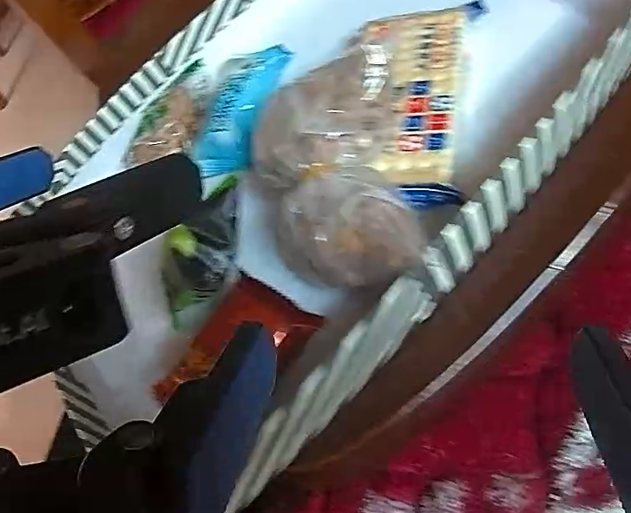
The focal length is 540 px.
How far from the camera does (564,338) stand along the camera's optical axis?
0.20 metres

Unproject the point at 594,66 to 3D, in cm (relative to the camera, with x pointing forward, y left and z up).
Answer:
(18.0, -10.9, 7.4)

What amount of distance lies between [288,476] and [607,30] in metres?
0.26

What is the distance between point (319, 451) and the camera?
0.20m

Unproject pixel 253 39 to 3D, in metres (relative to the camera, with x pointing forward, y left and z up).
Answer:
(0.318, 0.044, 0.135)

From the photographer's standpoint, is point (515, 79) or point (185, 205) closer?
point (185, 205)

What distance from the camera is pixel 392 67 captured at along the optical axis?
24.1 centimetres

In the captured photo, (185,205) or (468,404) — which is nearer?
(185,205)

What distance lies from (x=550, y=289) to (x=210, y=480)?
6.38 inches

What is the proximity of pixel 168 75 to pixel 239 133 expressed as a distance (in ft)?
0.28

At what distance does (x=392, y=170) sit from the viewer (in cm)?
21.6

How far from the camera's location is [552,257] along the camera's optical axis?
199 mm

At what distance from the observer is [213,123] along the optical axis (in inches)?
10.39

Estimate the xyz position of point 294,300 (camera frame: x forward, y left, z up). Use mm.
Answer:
(233, 9, -19)

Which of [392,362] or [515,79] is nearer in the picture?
[392,362]

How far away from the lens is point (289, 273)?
0.24 metres

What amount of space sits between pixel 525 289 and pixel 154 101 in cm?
22.8

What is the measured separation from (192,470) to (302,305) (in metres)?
0.15

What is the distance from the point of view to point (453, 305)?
0.677ft

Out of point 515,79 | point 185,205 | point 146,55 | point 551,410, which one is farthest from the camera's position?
point 146,55

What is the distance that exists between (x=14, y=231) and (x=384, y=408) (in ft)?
0.50

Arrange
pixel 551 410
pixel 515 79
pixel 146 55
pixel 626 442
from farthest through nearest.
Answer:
pixel 146 55
pixel 515 79
pixel 551 410
pixel 626 442

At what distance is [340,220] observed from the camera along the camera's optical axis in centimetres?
18.7
